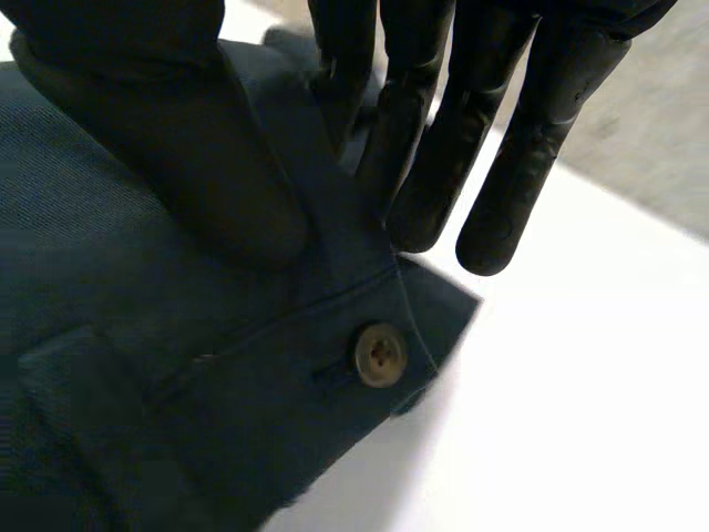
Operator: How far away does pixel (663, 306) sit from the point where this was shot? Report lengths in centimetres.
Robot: 46.6 centimetres
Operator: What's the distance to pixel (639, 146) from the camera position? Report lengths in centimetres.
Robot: 59.4 centimetres
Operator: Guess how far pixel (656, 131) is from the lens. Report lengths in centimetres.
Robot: 57.8 centimetres
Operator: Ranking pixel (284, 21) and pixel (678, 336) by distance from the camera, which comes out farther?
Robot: pixel (284, 21)
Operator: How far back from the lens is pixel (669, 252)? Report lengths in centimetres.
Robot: 54.4 centimetres
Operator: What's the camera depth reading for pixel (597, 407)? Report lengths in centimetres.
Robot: 36.0 centimetres
